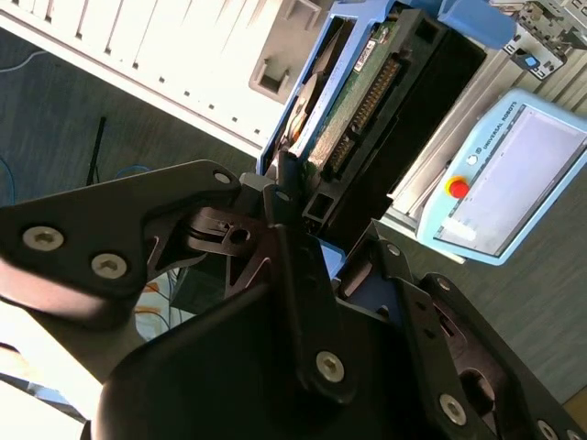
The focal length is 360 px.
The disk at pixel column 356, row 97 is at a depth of 0.122 m.
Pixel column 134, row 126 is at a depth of 1.402 m.
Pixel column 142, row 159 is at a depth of 1.469 m.
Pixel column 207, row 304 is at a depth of 1.352 m.
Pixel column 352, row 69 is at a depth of 0.143 m.
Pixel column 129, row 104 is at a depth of 1.357 m.
